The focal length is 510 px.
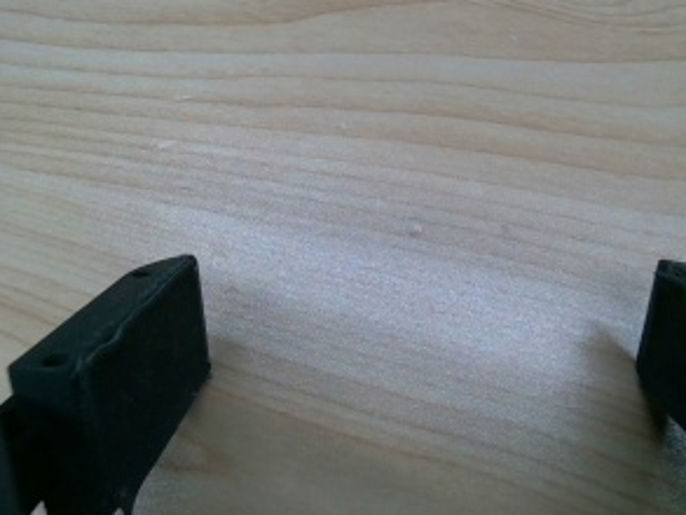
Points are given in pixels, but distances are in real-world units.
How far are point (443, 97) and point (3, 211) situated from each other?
0.108m

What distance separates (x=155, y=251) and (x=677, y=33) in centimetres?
14.9

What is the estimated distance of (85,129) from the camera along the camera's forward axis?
5.17 inches

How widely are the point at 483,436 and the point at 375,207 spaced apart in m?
0.054

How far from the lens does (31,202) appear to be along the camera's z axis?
12.2cm

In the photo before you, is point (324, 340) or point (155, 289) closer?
point (155, 289)

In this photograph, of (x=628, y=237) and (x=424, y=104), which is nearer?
(x=628, y=237)

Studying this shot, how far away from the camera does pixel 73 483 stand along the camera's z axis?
63mm

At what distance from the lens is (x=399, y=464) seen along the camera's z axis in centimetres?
9.0

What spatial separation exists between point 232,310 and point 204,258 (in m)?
0.014

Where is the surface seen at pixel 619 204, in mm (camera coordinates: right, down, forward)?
(63, -12, 112)

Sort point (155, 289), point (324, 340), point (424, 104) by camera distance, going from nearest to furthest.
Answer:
1. point (155, 289)
2. point (324, 340)
3. point (424, 104)

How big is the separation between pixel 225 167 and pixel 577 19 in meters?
0.106

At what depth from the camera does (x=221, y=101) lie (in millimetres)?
133

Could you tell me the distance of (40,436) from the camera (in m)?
0.062

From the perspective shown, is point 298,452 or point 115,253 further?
point 115,253

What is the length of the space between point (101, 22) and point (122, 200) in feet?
0.209

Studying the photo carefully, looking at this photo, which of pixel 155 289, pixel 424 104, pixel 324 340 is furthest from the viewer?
pixel 424 104

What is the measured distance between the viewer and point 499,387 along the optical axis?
9.5 centimetres

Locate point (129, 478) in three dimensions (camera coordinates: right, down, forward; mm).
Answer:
(-28, 29, 69)

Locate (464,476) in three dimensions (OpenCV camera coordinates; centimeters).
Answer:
(2.2, 3.9, 8.8)

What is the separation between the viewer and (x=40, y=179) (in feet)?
0.410

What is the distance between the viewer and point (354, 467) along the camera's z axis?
91mm
